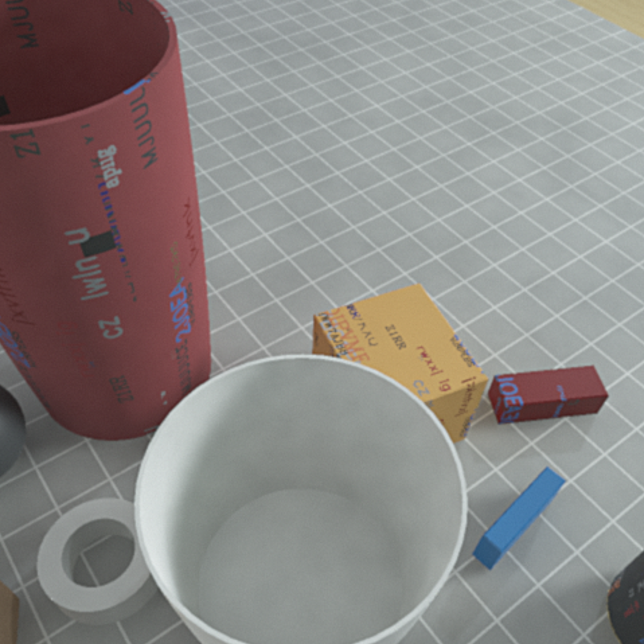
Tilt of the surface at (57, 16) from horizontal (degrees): 90 deg
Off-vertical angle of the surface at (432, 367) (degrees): 90 deg
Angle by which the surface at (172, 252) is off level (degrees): 89 deg
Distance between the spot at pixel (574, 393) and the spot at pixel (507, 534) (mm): 99 millimetres
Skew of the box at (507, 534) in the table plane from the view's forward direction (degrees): 44 deg
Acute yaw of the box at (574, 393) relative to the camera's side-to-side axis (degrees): 8 deg
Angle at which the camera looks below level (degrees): 49 deg
